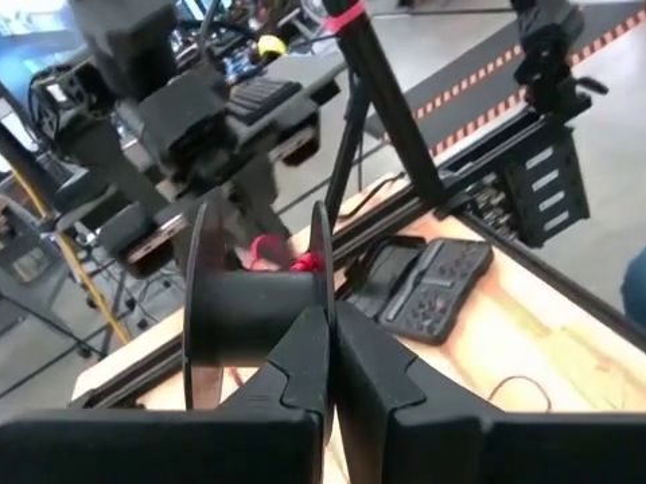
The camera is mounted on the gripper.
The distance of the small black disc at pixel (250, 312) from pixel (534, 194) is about 73 centimeters.
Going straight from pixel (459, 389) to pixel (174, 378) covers 73 centimeters.
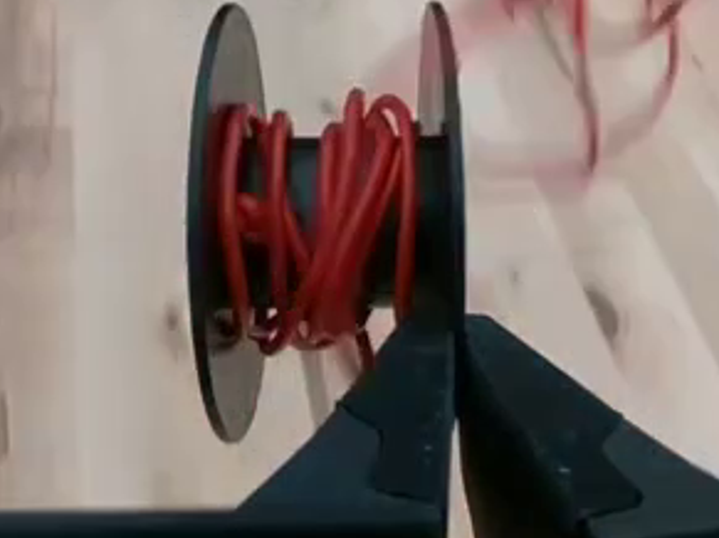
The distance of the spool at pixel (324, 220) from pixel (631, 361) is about 26 centimeters.
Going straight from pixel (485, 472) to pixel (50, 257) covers 32 centimeters.
